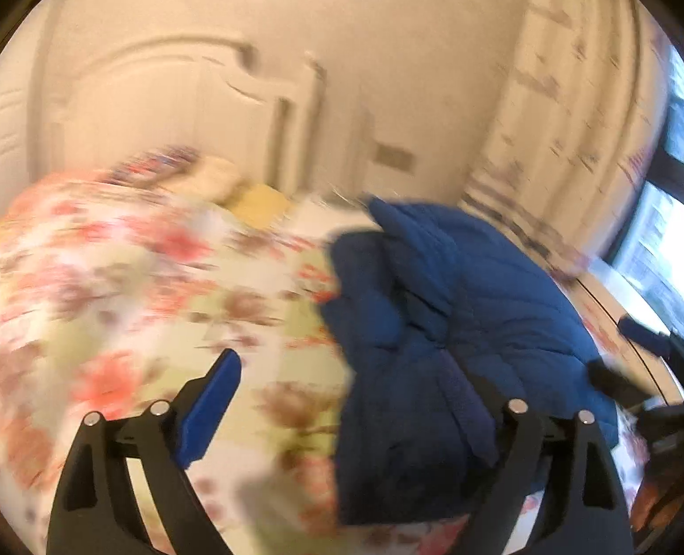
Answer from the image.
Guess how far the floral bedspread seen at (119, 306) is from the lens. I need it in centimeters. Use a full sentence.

The floral bedspread seen at (119, 306) appears at a camera distance of 20.8cm.

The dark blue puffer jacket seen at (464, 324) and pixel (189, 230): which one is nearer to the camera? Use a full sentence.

In this photo, of the dark blue puffer jacket seen at (464, 324) and pixel (189, 230), the one closer to the camera is the dark blue puffer jacket seen at (464, 324).

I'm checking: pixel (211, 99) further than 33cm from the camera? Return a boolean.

true

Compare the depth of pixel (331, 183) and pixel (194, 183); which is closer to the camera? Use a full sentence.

Comparing pixel (331, 183) with pixel (194, 183), the nearer to the camera is pixel (194, 183).

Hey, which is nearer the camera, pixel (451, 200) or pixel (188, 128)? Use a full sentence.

For pixel (451, 200) versus pixel (188, 128), closer to the camera is pixel (188, 128).

